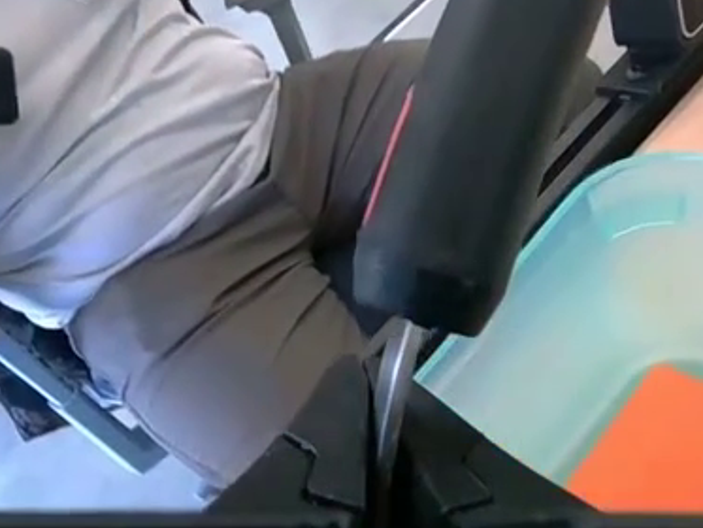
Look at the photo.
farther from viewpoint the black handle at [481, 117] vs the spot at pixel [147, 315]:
the spot at pixel [147, 315]
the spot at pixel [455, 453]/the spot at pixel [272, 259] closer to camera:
the spot at pixel [455, 453]
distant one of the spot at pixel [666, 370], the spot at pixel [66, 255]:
the spot at pixel [66, 255]
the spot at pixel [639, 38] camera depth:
25 cm
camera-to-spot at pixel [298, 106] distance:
63 cm
